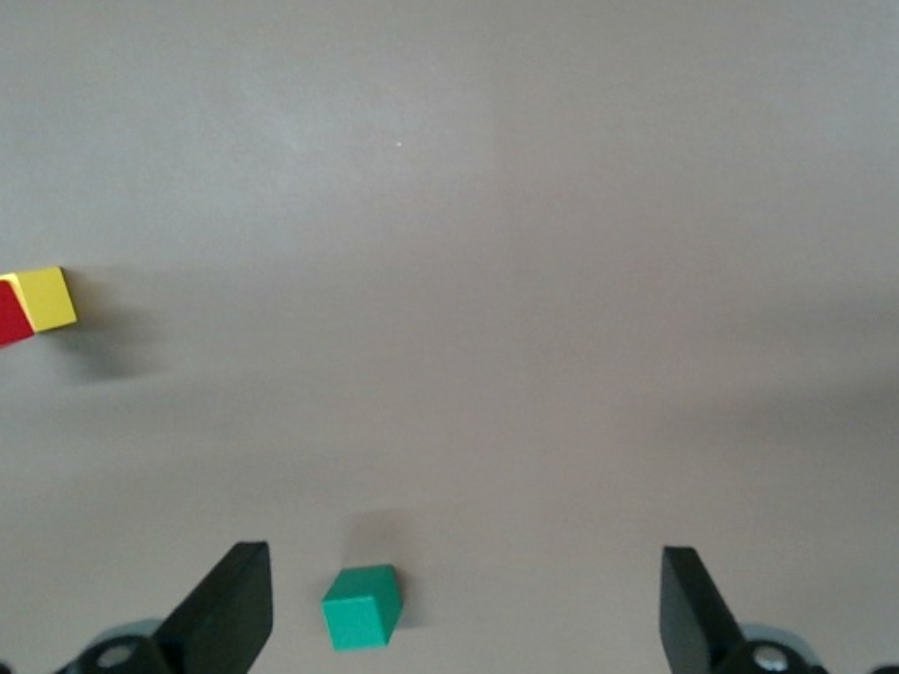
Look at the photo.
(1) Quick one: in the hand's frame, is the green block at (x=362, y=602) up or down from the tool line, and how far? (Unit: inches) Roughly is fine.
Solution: 9 in down
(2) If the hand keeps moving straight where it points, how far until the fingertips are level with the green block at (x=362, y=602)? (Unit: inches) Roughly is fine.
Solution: 14 in
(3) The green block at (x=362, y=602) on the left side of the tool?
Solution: yes
